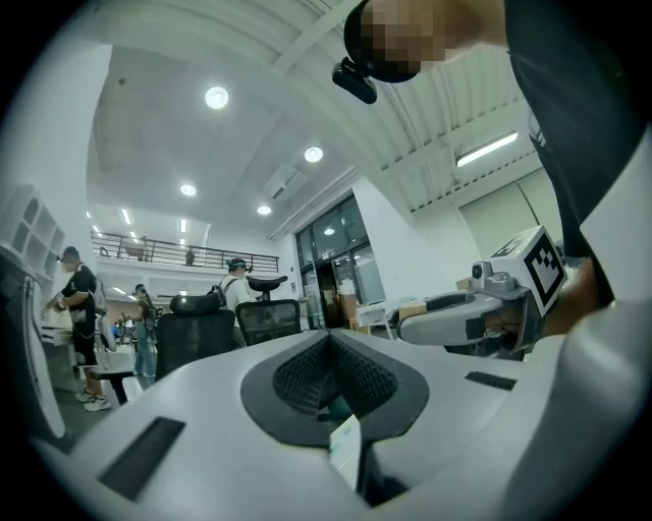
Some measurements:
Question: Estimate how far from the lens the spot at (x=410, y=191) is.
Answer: About 267 cm

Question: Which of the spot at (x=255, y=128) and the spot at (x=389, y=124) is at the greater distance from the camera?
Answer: The spot at (x=255, y=128)

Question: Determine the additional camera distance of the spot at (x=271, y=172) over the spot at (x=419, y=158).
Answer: About 288 cm

